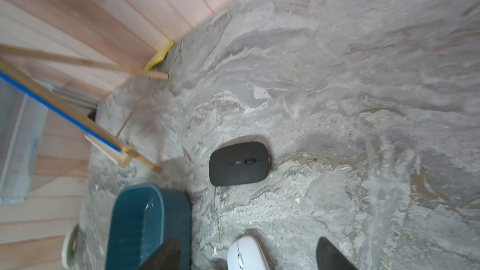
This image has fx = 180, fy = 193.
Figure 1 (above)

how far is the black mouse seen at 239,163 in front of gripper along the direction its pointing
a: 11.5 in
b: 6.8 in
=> b
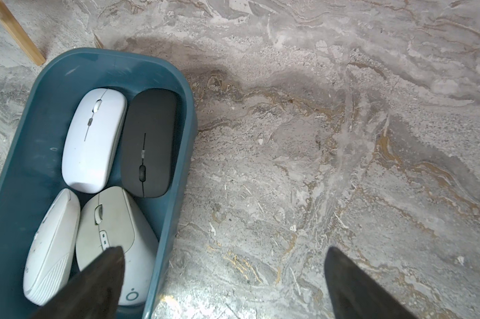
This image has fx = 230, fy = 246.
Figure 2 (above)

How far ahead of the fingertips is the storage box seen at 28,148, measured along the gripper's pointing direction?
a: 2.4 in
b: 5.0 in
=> b
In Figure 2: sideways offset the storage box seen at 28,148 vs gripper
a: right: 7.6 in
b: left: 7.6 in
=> b
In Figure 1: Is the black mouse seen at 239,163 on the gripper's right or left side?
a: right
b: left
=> b
